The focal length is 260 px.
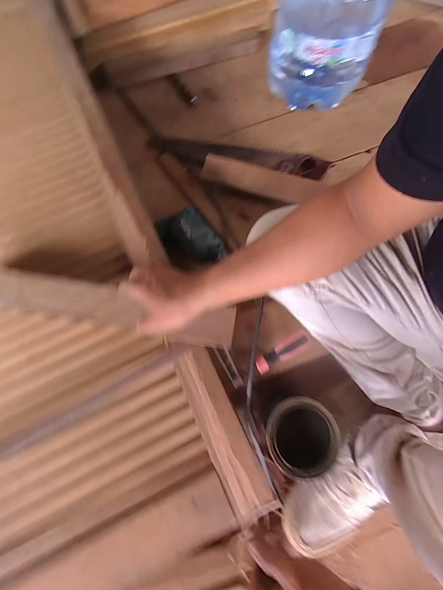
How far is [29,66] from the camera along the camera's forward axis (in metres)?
0.552

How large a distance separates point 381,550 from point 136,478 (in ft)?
1.445

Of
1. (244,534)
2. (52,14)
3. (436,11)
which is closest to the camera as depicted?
(244,534)

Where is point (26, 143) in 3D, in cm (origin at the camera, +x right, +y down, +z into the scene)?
(-42.7, -33.9, 54.7)

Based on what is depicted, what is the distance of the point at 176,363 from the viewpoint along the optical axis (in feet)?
1.511

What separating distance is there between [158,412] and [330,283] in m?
0.337

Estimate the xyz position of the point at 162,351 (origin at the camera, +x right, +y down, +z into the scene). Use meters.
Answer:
(-0.098, 0.090, 0.464)

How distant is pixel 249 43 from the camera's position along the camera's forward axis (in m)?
0.696

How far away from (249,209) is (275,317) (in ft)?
0.938

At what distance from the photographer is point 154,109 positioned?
0.696 metres

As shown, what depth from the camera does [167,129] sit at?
2.290ft

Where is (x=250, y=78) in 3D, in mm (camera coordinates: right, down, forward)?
(90, -658, 713)

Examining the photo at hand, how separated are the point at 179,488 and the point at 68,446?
182 millimetres

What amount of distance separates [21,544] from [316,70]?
3.341ft

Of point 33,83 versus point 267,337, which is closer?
point 267,337

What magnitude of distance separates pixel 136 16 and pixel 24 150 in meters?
0.538

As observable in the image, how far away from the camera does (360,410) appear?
1.744 feet

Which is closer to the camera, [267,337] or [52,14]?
[267,337]

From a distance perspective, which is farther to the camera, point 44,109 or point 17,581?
point 44,109

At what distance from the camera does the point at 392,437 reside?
1.327ft

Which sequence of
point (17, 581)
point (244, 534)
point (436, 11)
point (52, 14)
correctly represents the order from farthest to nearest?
point (436, 11), point (52, 14), point (244, 534), point (17, 581)

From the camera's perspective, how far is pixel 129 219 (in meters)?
0.501

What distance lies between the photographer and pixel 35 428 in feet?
1.469
